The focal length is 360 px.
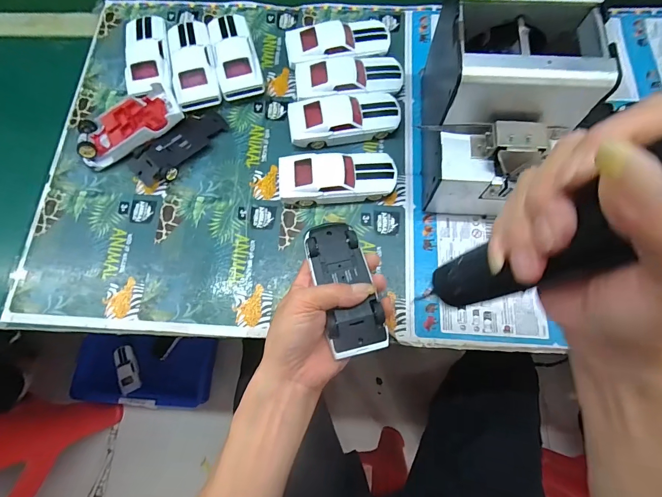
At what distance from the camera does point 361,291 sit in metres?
0.312

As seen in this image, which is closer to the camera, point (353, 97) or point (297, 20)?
point (353, 97)

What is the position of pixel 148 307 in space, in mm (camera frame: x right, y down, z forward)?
(-195, 63, 380)

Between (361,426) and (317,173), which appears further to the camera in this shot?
(361,426)

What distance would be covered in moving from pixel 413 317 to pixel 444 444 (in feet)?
0.901

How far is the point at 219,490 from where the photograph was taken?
0.285m

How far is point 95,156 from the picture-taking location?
41.8 centimetres

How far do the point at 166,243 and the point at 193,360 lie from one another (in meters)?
0.777

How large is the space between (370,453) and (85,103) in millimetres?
875

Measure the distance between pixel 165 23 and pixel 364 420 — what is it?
40.27 inches

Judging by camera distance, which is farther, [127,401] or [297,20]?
[127,401]

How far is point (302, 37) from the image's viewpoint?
0.444 metres

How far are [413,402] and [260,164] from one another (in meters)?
0.847

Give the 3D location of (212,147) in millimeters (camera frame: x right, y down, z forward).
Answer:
(-144, -123, 432)

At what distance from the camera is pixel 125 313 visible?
380mm

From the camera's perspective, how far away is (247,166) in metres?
0.425

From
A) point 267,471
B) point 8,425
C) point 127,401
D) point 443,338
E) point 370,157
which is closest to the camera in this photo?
point 267,471

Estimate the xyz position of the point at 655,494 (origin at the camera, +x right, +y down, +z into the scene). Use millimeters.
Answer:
(187, 142, 205)

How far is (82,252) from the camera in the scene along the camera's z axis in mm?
399

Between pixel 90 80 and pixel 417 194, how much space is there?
446mm

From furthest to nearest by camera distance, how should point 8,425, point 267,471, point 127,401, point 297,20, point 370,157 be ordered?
point 127,401 → point 8,425 → point 297,20 → point 370,157 → point 267,471

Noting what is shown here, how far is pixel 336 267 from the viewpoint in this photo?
0.335 m

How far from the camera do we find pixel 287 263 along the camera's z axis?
0.391 meters
